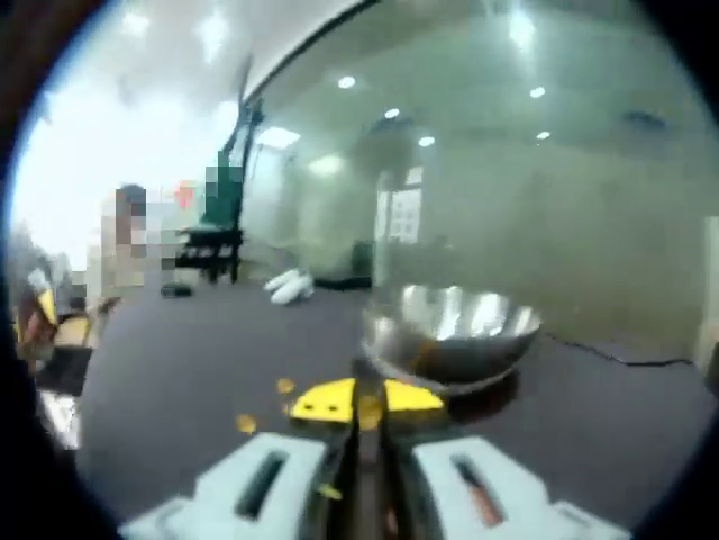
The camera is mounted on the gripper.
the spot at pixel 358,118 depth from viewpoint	29 inches
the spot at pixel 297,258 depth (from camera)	42 inches
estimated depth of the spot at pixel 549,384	8 inches
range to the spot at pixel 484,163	19 inches
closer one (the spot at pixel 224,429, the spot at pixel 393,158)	The spot at pixel 224,429
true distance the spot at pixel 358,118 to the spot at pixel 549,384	37 inches
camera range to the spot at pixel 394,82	24 inches
